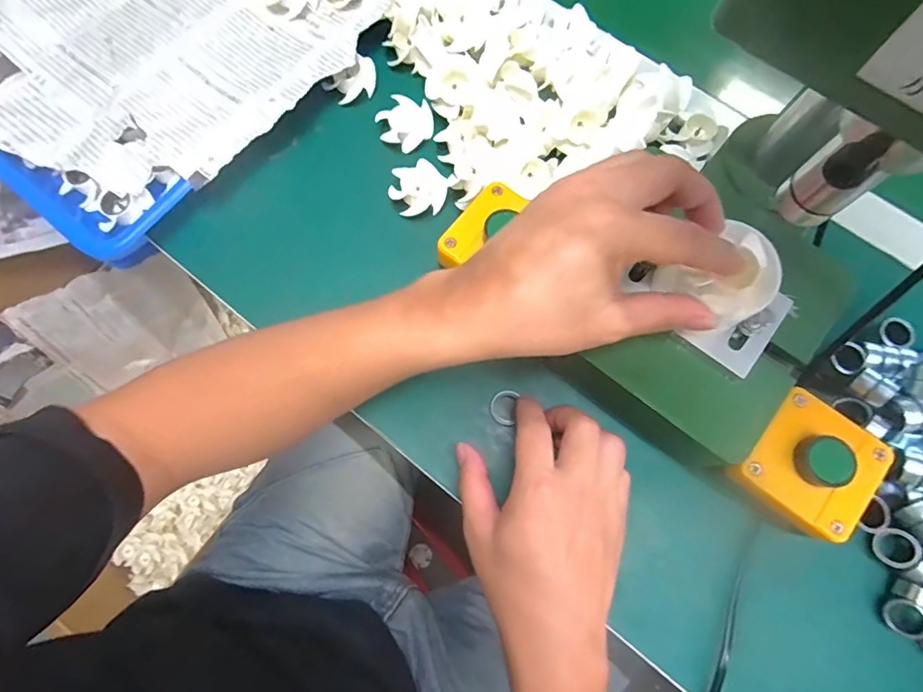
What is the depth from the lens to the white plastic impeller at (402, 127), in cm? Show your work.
Edges: (375, 120), (434, 121)
Actual span across the line of sight ≈ 4.8 cm
Apparent span = √((434 - 375)² + (121 - 120)²) = 59 px
Focal length ≈ 500 px
Depth = focal length × actual span / apparent span = 500 × 4.8 / 59 = 40.7 cm
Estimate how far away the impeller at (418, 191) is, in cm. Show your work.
Edges: (388, 188), (449, 188)
Actual span across the line of sight ≈ 4.7 cm
Apparent span = 449 - 388 = 61 px
Depth = focal length × actual span / apparent span = 500 × 4.7 / 61 = 38.5 cm
